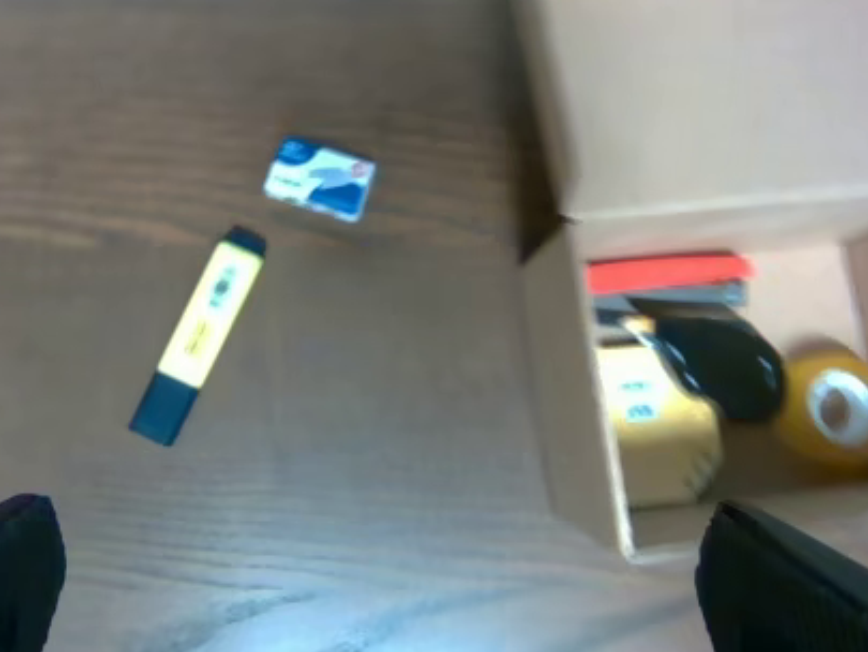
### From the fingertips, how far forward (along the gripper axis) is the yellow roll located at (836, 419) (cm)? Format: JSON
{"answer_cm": 22.3}

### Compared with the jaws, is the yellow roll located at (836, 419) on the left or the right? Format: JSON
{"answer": "right"}

